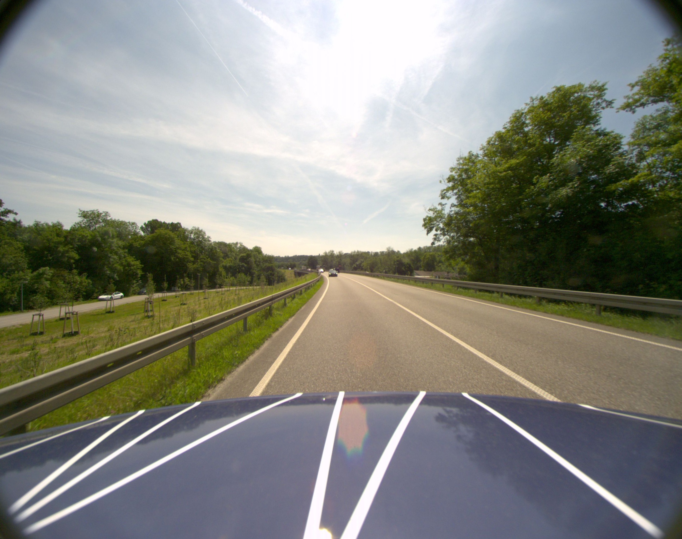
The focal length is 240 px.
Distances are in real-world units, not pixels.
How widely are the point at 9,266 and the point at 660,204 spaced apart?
62.6 m

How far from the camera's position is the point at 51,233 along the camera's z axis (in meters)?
39.1

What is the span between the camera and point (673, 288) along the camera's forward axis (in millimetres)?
7312

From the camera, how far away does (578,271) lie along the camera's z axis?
9.88 metres

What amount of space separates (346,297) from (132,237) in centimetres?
7644

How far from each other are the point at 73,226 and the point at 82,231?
3924mm

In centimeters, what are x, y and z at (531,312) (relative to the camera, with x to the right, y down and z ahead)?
(644, 136, 816)

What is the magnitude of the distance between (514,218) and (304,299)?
12.6 metres

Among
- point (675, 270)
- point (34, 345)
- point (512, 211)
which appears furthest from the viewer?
point (34, 345)

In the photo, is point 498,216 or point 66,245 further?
point 66,245

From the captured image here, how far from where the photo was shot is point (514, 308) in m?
9.02

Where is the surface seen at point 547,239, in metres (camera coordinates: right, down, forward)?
(10.22, -1.61, 11.93)

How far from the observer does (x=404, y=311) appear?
29.7 ft

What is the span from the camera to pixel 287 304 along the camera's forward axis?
10.4 meters

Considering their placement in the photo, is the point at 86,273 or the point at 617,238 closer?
the point at 617,238

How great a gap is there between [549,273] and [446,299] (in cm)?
512

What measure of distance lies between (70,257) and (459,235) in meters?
60.0

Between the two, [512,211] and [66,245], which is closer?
[512,211]

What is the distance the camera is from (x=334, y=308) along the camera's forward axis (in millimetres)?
10256

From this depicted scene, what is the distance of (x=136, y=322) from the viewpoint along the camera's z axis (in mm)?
22584

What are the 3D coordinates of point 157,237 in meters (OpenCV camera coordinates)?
(-48.57, -9.16, 62.89)

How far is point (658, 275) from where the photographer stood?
25.3 feet

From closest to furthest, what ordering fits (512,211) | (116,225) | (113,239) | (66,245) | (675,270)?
(675,270) → (512,211) → (66,245) → (113,239) → (116,225)
